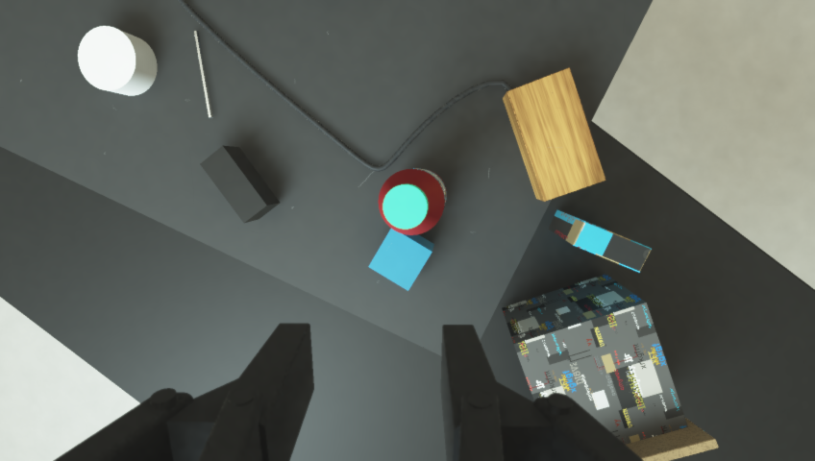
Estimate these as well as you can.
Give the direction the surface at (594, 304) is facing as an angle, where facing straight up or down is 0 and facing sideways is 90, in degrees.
90

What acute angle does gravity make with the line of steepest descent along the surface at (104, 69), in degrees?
90

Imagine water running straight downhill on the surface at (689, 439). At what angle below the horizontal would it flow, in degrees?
76

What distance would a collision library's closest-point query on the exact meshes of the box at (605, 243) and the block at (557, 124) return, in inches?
0.7

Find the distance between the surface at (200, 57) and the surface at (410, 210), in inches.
11.5

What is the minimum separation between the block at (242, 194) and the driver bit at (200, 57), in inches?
1.5

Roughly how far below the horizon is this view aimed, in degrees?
80

